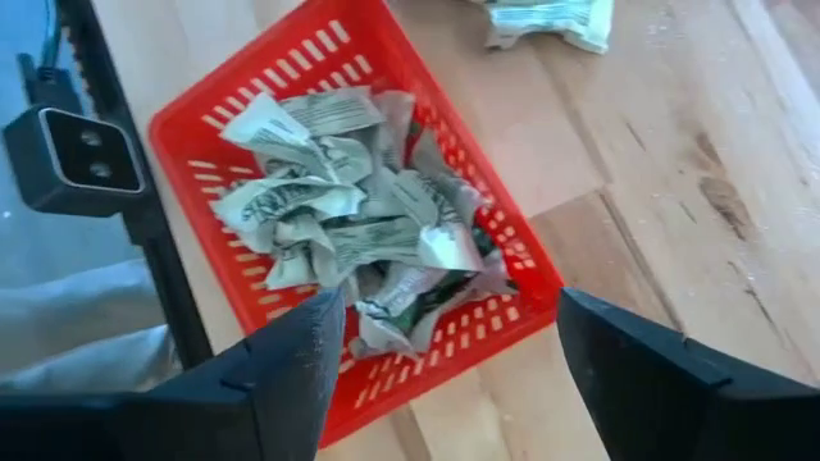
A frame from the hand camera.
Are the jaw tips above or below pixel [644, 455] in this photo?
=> In the photo, the jaw tips are above pixel [644, 455].
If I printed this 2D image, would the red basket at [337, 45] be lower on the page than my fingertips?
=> No.
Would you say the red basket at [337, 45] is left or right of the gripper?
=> The red basket at [337, 45]? left.
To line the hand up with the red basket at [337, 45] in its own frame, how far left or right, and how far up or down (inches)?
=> Shift 1.8 in to the left and 2.7 in up.
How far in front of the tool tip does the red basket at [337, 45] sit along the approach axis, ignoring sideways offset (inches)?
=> About 4.1 in.
